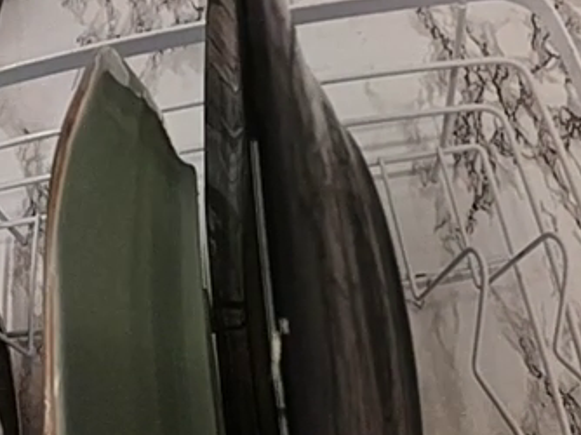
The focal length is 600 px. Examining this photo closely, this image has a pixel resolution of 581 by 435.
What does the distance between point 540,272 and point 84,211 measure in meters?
0.242

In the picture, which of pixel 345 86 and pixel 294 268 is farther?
pixel 345 86

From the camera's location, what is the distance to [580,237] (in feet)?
0.929

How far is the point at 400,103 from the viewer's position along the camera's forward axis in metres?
0.330

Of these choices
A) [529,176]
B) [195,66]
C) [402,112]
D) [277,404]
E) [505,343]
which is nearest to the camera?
[277,404]

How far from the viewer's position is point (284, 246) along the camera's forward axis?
0.080m

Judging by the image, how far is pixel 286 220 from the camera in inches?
3.24

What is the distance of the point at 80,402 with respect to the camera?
0.083 meters

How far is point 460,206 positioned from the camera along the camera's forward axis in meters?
0.299

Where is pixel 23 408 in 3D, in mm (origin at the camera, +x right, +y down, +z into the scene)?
(-137, 96, 275)

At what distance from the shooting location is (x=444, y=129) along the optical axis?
0.314m

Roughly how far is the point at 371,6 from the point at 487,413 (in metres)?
0.183

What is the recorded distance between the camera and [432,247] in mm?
291

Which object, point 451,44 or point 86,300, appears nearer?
point 86,300

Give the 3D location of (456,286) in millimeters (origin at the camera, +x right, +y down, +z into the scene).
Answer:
(80, 33, 281)

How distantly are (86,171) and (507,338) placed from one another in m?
0.225

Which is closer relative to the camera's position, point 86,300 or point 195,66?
point 86,300

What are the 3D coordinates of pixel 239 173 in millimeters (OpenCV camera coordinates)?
(-7, -6, 81)

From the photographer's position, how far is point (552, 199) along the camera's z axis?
0.295 meters

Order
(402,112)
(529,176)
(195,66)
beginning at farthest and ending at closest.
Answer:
(195,66) → (402,112) → (529,176)

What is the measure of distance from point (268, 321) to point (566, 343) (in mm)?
233

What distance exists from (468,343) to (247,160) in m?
0.216
